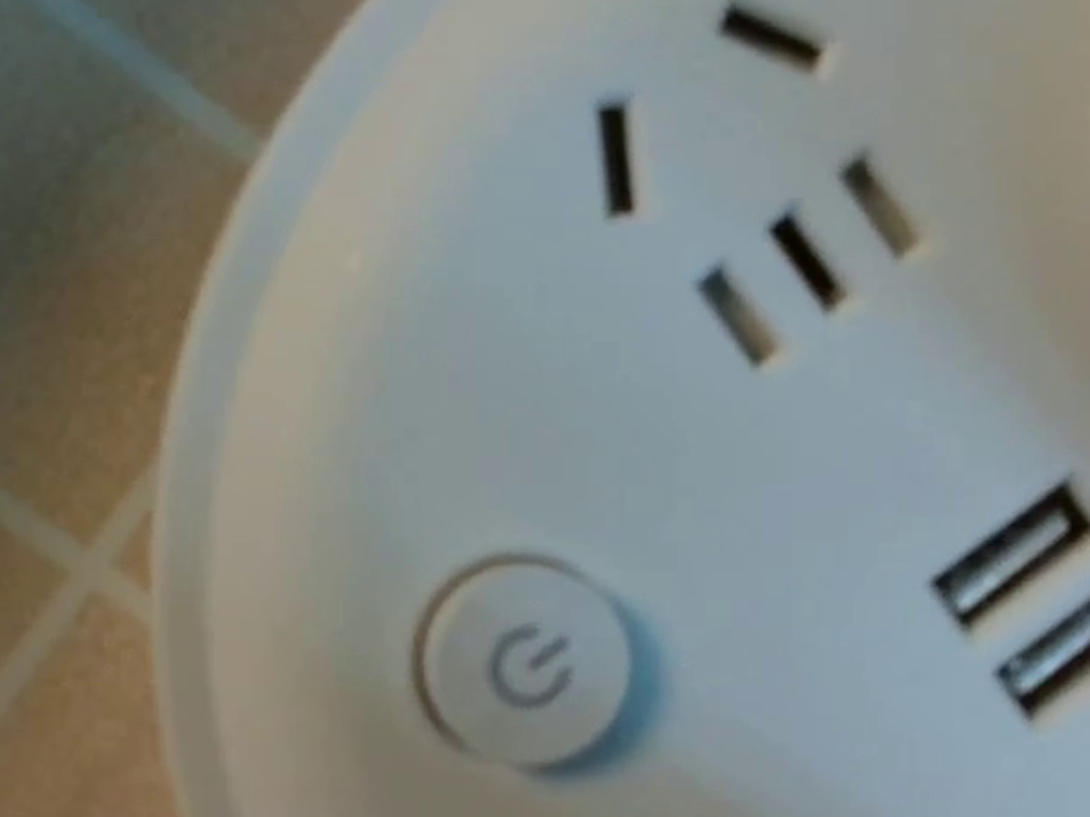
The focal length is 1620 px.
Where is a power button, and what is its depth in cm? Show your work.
Pixel: (528, 663)
Edge pixels: (429, 617), (621, 713)
Size in pixels = √((621 − 429)² + (713 − 617)²) = 215 px
Real size ≈ 1.6 cm
Depth = focal length × real size / size in pixels = 1620 × 1.6 / 215 = 12.1 cm
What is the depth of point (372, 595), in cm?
11.8
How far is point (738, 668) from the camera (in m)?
0.120
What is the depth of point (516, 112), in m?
0.114
